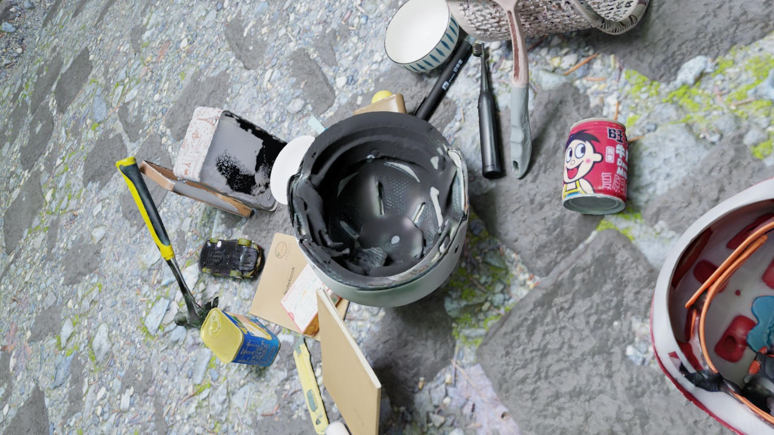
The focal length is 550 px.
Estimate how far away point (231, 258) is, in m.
0.98
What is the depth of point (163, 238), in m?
0.95
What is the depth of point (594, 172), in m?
0.59
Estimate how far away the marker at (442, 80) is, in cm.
82.6
